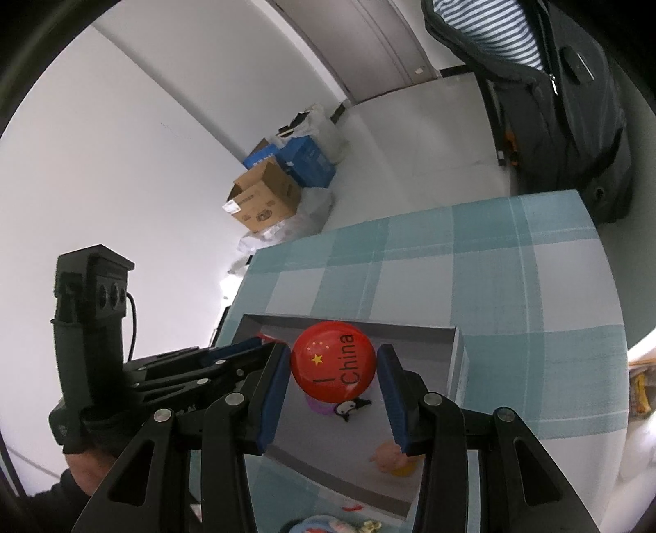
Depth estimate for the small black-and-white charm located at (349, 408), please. Roughly 0.162 meters.
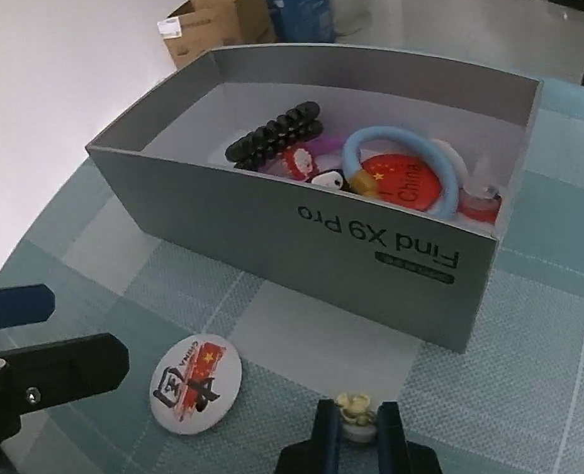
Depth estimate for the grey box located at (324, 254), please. Roughly 0.122 meters.
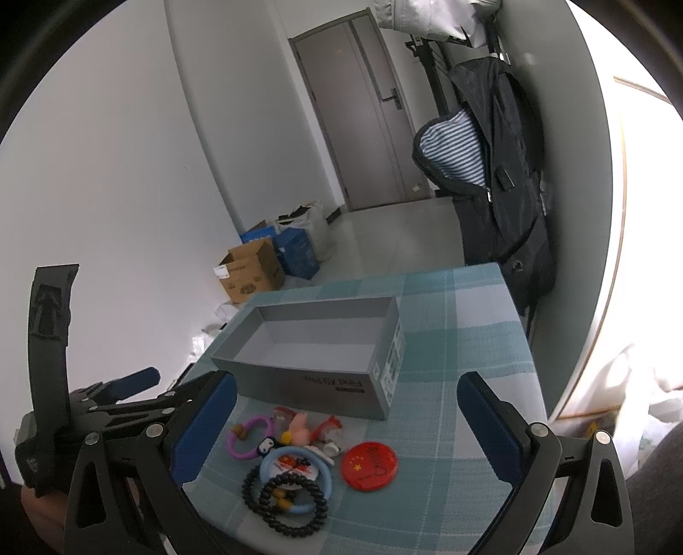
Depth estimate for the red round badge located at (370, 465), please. Roughly 0.163 meters.
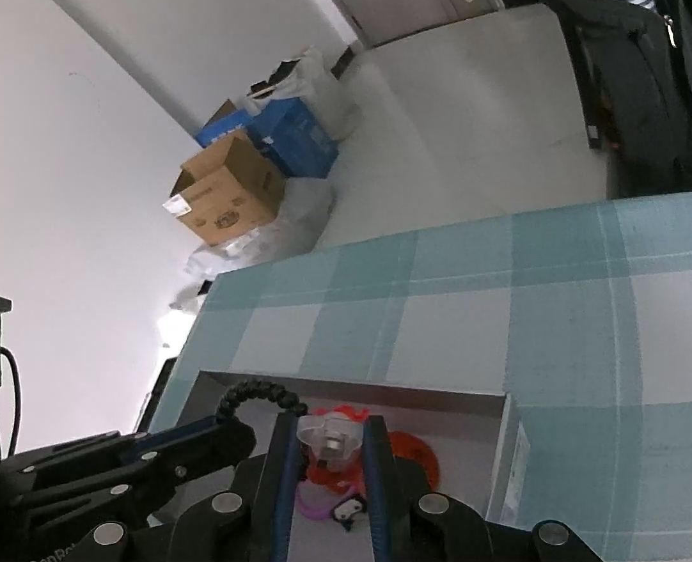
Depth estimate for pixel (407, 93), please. Roughly 1.435 meters.
